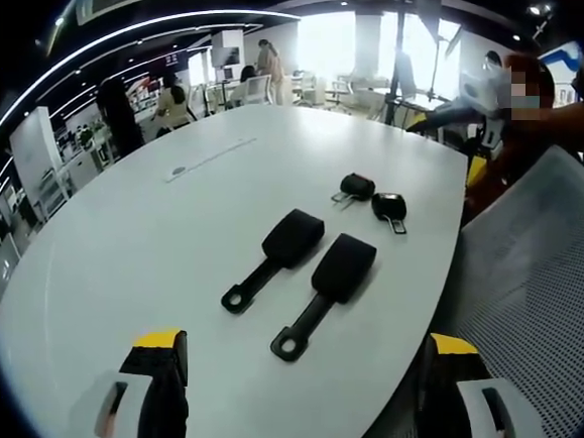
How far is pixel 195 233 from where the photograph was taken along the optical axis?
11.37 inches

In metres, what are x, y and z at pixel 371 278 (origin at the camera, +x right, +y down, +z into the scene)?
(0.092, 0.068, 0.229)

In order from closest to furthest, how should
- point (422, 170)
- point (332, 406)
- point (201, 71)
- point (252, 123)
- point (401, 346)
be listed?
point (332, 406) → point (401, 346) → point (422, 170) → point (252, 123) → point (201, 71)

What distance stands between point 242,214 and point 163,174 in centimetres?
28.7

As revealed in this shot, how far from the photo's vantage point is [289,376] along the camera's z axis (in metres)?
0.153

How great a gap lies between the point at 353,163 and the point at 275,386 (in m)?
0.419

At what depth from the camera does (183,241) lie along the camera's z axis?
27.7 centimetres

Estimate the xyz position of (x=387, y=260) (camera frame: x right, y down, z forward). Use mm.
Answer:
(120, 52, 246)

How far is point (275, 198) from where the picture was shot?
0.346 m

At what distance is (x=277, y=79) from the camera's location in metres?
2.585

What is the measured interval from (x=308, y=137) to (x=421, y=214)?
1.215 ft

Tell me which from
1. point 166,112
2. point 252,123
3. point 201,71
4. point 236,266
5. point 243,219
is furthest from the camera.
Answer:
point 201,71

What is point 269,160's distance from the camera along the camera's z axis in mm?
448

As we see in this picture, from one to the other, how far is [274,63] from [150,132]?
1904 mm

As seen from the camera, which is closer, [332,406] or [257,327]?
[332,406]

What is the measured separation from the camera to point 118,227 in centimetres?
30.7

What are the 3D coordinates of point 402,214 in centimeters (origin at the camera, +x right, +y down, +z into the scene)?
(17.0, -0.9, 29.7)

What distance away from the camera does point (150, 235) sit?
0.285 m

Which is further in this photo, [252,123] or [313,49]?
[313,49]

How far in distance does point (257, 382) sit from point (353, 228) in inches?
8.98

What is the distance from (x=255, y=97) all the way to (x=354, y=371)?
2.857 meters

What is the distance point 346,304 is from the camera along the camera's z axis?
0.207 metres

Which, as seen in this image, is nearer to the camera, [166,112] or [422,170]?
[422,170]
